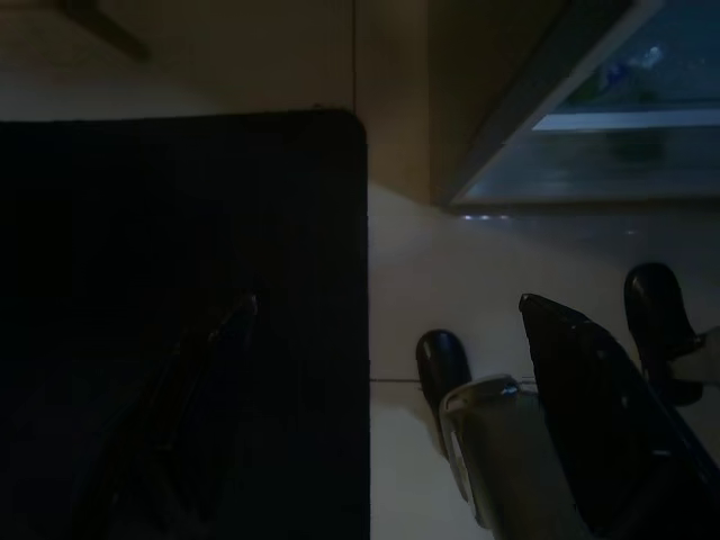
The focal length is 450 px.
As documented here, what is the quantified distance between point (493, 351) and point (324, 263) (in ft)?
0.86

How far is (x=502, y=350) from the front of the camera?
2.043 feet

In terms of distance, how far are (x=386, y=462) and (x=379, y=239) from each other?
31.0 centimetres

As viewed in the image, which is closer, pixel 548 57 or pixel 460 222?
pixel 548 57

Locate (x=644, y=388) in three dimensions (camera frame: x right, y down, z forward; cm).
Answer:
(4.5, 1.9, 7.2)

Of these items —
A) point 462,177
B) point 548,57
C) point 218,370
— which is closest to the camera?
point 218,370

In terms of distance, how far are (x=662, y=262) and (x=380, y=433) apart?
0.46 metres

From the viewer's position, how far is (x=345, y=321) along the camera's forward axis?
2.079 feet

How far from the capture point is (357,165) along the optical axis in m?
0.65

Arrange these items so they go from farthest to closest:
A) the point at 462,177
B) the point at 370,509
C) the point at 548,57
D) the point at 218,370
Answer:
the point at 370,509 → the point at 462,177 → the point at 548,57 → the point at 218,370

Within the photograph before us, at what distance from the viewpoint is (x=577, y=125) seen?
368 mm

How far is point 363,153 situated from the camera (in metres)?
0.65

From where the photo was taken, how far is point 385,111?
0.65 m

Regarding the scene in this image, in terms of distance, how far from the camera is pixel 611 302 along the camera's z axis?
0.62 metres

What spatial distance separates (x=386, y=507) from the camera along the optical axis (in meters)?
0.62

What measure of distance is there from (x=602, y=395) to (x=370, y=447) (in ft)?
1.94

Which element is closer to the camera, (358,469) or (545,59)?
(545,59)

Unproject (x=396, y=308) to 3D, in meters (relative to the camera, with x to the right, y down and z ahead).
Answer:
(0.048, 0.055, 0.632)

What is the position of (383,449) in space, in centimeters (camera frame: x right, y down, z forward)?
(2.9, 24.8, 62.3)

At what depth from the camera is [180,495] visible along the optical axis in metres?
0.07

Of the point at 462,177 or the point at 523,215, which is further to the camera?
the point at 523,215

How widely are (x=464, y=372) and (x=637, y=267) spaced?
0.927ft
